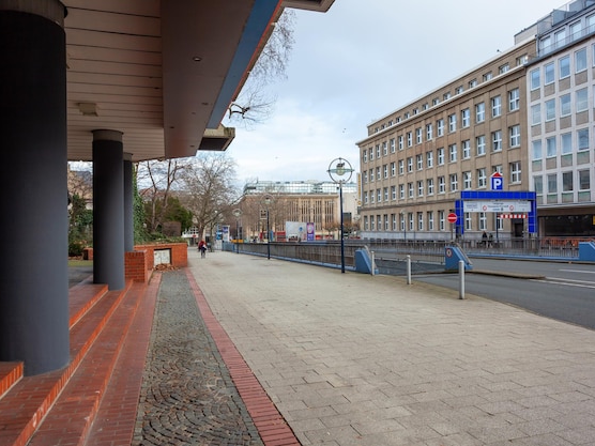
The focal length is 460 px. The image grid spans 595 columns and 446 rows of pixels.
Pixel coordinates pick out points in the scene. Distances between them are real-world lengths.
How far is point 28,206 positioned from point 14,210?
0.11 meters

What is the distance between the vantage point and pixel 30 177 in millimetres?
3891

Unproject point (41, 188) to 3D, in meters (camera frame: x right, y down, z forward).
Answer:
(-2.27, -0.30, 3.96)

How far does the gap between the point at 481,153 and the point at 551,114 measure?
8.70m

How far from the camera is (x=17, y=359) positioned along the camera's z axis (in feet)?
12.9

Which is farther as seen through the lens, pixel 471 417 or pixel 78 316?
pixel 78 316

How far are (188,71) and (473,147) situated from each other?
47238mm

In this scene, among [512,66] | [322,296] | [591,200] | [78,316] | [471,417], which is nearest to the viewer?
[471,417]

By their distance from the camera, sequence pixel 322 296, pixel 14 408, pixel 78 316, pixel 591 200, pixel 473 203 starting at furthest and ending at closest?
pixel 591 200
pixel 473 203
pixel 322 296
pixel 78 316
pixel 14 408

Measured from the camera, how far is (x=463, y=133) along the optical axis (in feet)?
163

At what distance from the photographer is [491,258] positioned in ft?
98.0

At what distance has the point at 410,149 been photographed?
59.2 metres

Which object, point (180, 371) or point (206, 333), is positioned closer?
point (180, 371)

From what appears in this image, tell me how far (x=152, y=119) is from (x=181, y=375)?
5.44 m

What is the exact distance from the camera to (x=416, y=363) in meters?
5.45

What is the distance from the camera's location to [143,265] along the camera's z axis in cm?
1206

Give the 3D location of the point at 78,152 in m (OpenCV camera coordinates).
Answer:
(-5.83, -1.88, 11.95)

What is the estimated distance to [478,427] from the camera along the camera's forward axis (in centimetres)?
371

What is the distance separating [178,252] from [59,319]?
17.3 metres

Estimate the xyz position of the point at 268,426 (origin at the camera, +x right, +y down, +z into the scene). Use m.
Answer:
(-0.24, 1.67, 3.73)

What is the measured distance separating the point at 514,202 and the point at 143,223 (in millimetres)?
24192

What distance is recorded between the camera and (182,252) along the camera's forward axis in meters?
21.3
